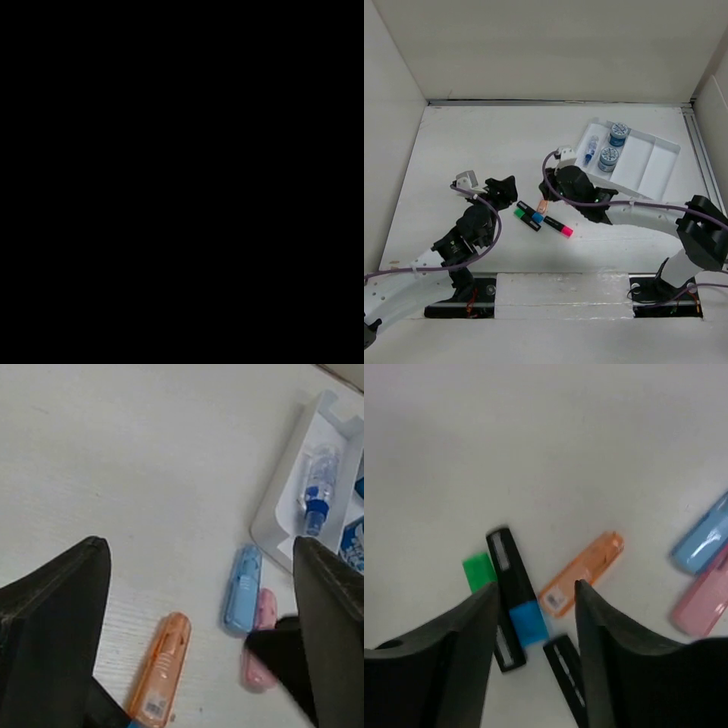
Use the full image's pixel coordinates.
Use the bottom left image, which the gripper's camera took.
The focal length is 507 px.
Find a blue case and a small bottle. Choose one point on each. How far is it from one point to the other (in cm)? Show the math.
Blue case: at (244, 589), depth ≈ 42.0 cm
Small bottle: at (318, 485), depth ≈ 53.3 cm
Difference in the image plane ≈ 12.0 cm
Depth difference = 53.3 - 42.0 = 11.3 cm
Distance = √(difference in the image plane² + depth difference²) = √(12.0² + 11.3²) = 16.5 cm
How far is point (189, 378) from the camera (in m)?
0.535
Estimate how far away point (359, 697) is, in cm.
7.7
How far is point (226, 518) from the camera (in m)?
0.467
